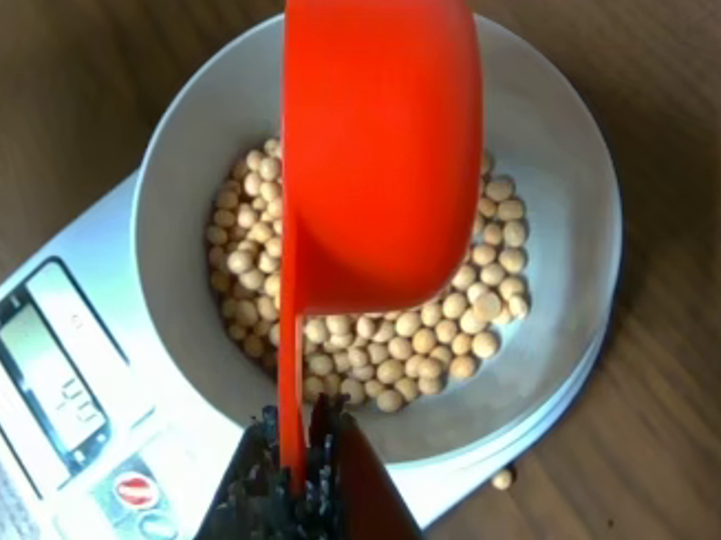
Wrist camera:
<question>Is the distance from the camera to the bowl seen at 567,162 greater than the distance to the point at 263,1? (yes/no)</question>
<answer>No</answer>
